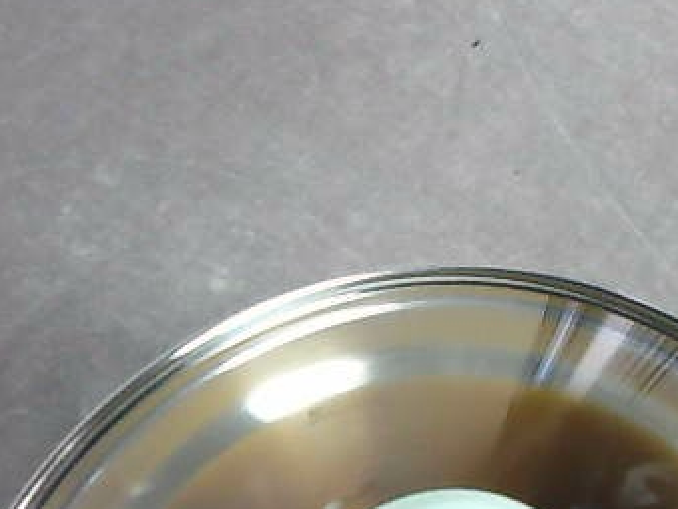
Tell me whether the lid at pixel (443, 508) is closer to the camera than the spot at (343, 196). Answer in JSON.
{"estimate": true}
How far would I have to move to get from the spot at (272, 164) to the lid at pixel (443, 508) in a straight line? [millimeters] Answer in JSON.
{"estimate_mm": 330}
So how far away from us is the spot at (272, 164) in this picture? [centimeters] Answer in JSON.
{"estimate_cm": 42.9}
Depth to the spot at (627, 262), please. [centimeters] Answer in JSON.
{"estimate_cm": 37.3}
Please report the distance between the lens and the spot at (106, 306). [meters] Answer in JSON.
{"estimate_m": 0.385}
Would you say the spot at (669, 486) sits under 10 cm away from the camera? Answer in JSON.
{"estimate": false}
